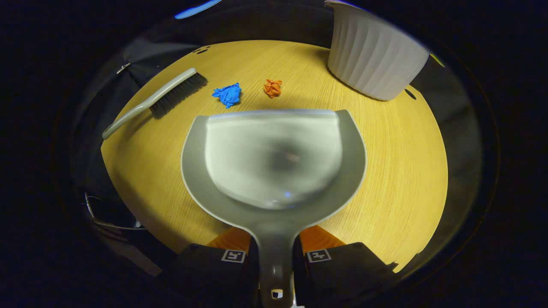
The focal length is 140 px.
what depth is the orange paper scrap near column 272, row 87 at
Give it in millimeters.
188 mm
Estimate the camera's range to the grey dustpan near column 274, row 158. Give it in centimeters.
16.4 cm
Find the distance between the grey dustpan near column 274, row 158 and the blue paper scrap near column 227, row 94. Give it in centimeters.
13.5 cm
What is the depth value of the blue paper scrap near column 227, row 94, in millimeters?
183 mm
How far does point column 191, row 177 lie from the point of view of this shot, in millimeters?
129 mm
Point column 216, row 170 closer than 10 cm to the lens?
No
